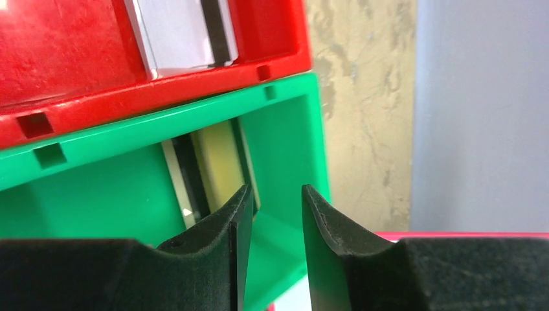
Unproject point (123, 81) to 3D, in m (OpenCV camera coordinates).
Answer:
(-0.091, -0.046, 0.161)

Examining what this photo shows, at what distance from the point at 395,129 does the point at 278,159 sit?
24.4 centimetres

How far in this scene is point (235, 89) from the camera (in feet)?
0.416

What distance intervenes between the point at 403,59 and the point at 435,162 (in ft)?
0.550

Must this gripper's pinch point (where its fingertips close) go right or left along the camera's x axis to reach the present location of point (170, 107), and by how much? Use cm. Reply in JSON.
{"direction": "left", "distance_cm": 4.2}

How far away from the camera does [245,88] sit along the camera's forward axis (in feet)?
0.424

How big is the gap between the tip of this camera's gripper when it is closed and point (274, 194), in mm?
59

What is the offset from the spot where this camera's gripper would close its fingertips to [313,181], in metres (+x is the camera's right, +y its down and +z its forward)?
(0.022, -0.002, 0.024)

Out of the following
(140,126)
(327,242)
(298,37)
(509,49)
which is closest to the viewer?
(327,242)

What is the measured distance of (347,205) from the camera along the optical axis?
32.9cm

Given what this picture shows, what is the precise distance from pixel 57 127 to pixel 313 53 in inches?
8.53

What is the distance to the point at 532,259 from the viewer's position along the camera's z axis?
0.106 ft

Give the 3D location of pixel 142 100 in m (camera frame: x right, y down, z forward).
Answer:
(-0.050, -0.022, 0.102)

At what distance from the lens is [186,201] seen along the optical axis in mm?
190

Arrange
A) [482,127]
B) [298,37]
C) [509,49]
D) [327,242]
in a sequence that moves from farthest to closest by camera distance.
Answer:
1. [482,127]
2. [509,49]
3. [298,37]
4. [327,242]

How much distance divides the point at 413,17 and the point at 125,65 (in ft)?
1.164

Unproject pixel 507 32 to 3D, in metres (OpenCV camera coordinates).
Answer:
(0.269, -0.152, 0.329)

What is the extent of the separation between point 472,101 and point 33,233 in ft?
1.521

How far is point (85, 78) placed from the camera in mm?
150

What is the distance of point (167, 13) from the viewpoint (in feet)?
0.505

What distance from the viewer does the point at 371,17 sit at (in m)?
0.306

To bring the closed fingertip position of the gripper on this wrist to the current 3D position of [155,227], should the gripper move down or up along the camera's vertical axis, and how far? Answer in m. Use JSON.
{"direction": "down", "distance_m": 0.030}

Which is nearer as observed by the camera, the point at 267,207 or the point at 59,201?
the point at 59,201

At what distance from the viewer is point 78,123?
3.54 inches

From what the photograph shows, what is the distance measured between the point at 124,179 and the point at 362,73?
0.843 ft
